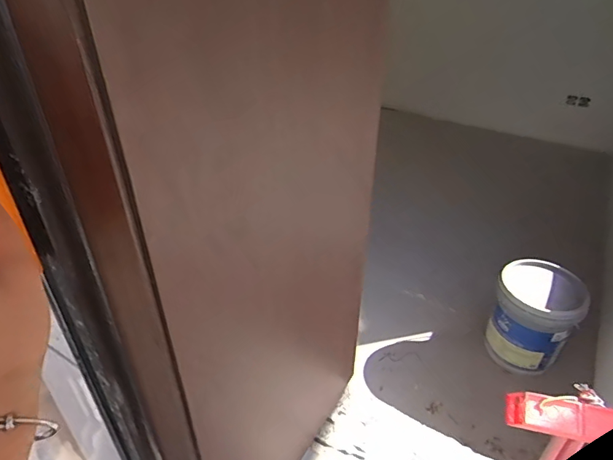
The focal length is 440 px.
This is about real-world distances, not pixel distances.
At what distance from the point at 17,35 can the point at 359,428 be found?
927 millimetres

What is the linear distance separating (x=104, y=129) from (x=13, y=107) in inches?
2.70

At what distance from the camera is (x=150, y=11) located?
0.293 m

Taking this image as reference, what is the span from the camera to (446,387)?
1.706 meters

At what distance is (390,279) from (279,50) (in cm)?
167.8

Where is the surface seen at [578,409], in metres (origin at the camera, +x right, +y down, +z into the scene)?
(0.415, 0.273, 0.676)

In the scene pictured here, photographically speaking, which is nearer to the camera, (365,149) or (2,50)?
(2,50)

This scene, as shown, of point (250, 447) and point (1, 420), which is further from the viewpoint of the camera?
point (250, 447)

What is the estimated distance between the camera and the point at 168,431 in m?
0.519

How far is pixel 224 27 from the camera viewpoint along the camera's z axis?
1.172 feet

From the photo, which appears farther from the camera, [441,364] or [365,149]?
[441,364]

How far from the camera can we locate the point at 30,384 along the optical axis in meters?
0.232

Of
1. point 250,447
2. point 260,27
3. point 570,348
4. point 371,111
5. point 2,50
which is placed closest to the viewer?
point 2,50

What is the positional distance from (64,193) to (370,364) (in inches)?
62.62

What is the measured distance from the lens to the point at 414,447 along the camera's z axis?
931mm

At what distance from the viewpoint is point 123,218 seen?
33.5 cm

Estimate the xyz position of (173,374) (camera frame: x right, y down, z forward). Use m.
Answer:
(-0.134, 0.145, 0.445)

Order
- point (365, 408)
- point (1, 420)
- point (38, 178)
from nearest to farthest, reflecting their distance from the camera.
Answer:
1. point (1, 420)
2. point (38, 178)
3. point (365, 408)

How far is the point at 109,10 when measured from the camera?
267mm

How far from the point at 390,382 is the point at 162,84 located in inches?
63.82

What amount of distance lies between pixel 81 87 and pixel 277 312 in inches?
29.31

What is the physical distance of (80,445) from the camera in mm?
798

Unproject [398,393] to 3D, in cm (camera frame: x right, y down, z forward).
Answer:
(35.0, 62.2, 169.0)
